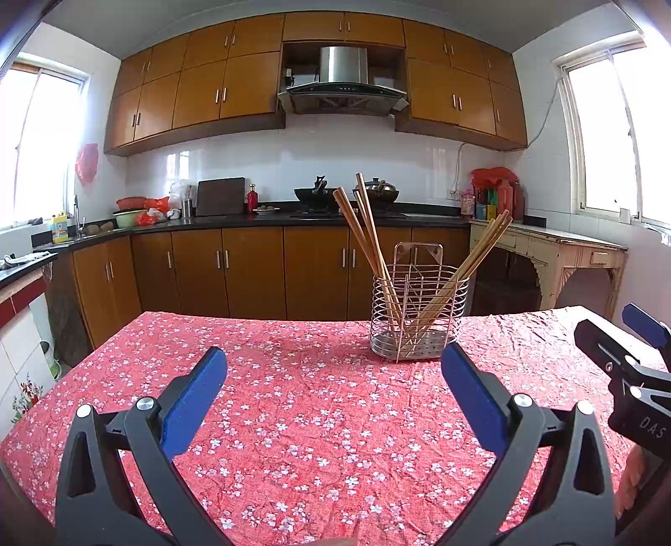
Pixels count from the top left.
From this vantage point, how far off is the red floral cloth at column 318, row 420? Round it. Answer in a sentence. The scene depth at the red floral cloth at column 318, row 420 is 26 centimetres.
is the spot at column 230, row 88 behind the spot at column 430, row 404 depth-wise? yes
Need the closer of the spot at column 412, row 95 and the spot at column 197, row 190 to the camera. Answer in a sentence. Of the two, the spot at column 412, row 95 and the spot at column 197, row 190, the one nearest the camera is the spot at column 412, row 95.
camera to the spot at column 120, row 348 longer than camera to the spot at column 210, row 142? no
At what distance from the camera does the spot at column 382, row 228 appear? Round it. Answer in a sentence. The spot at column 382, row 228 appears at a camera distance of 148 centimetres.
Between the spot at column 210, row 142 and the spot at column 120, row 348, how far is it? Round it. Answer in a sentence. The spot at column 120, row 348 and the spot at column 210, row 142 are 203 centimetres apart.
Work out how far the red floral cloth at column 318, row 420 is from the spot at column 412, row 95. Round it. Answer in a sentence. In the real scene, the red floral cloth at column 318, row 420 and the spot at column 412, row 95 are separated by 192 centimetres, point to point.
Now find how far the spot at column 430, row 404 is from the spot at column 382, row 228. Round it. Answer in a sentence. As the crow flies, the spot at column 382, row 228 to the spot at column 430, row 404 is 129 centimetres.
